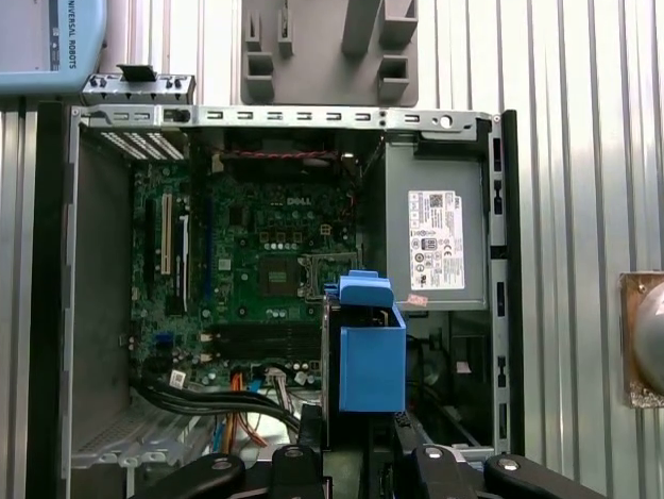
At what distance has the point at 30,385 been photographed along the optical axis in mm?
291

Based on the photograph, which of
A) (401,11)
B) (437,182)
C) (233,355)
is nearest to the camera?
(437,182)

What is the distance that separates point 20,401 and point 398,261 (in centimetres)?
44.3

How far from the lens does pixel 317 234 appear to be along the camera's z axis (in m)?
0.465

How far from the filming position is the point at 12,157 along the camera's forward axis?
47.0 centimetres

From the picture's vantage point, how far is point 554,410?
48.7cm

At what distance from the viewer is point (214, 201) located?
46.2cm

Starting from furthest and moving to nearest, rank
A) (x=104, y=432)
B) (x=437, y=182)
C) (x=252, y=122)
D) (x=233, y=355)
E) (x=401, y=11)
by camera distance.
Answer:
(x=401, y=11)
(x=233, y=355)
(x=104, y=432)
(x=437, y=182)
(x=252, y=122)

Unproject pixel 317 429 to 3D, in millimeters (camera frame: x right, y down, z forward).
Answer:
(-5, 57, 132)

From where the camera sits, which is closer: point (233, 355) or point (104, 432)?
point (104, 432)

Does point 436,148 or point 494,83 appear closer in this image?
point 436,148

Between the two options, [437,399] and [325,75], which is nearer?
[437,399]

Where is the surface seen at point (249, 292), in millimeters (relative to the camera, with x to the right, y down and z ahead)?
(-90, 46, 457)

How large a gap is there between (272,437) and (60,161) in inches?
12.47

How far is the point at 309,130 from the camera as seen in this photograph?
0.319m

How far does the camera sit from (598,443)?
48.7 centimetres

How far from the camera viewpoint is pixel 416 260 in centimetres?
32.8

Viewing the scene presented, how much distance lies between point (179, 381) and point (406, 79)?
0.381 m

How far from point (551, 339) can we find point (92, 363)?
1.604 feet

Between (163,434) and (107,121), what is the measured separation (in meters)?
0.263

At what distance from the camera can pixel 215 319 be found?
17.85 inches

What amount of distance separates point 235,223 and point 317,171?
0.444 ft

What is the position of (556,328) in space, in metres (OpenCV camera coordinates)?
(0.265, 0.093, 0.492)
